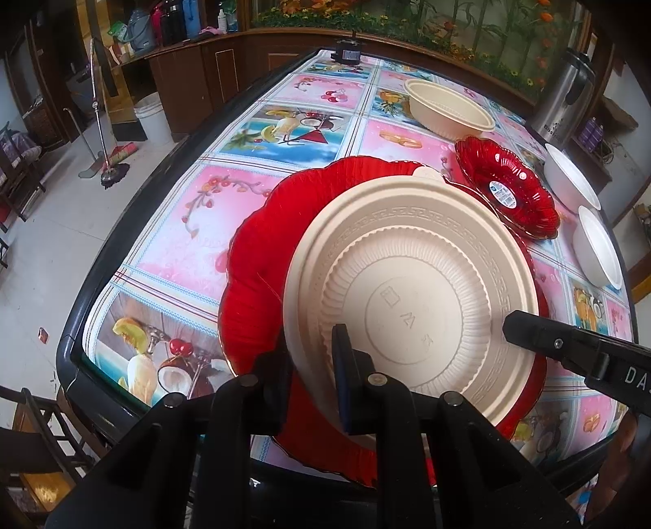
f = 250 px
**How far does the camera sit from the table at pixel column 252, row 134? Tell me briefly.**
Depth: 253 mm.

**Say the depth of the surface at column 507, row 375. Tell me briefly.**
Close to 100 mm.

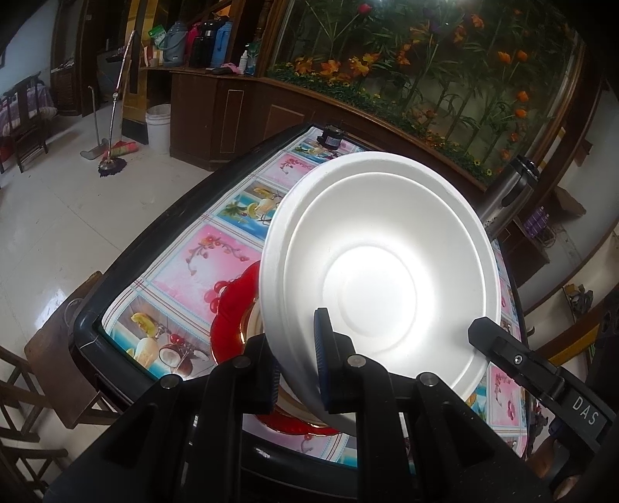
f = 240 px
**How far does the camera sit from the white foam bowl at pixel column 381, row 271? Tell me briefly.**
Depth: 148 mm.

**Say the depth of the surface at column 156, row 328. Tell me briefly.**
Close to 222 mm.

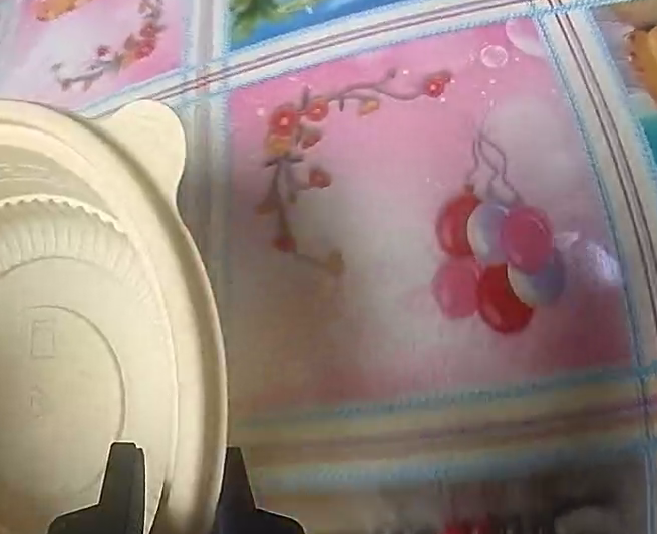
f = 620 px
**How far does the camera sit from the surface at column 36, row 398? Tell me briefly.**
Depth: 159 mm.

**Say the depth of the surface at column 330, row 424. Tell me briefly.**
Close to 176 mm.

